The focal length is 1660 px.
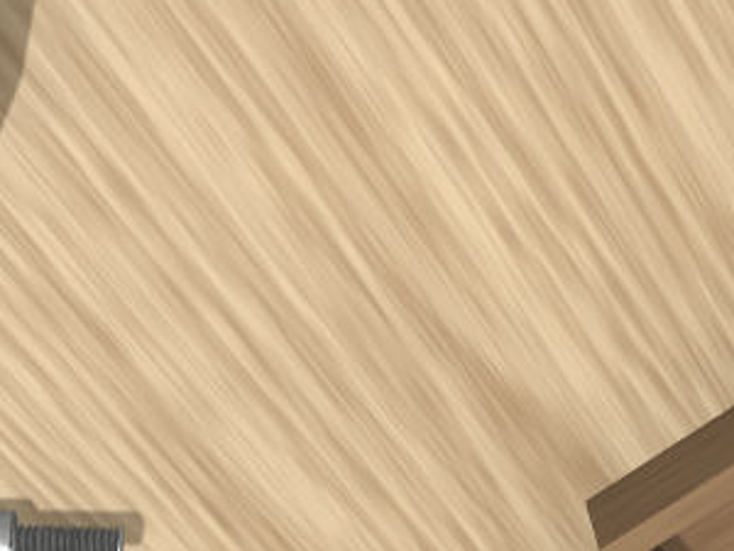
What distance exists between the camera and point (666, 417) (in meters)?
0.385

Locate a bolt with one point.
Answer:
(37, 547)

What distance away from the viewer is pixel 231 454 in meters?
0.383

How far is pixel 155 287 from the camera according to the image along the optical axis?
36.3 cm

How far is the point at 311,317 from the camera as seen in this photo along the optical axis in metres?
0.368

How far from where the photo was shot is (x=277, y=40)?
13.35 inches
